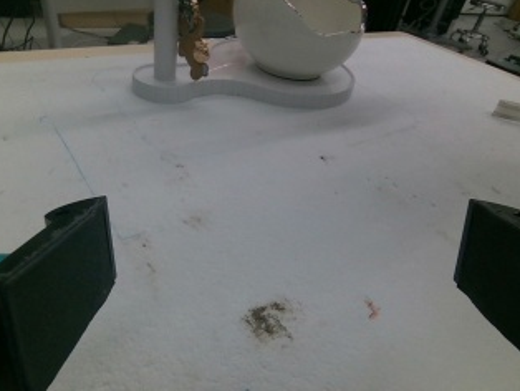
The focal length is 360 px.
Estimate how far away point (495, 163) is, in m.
0.333
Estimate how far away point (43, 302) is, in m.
0.061
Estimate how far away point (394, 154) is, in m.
0.313
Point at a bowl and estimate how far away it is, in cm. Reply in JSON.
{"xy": [300, 30], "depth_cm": 32.0}
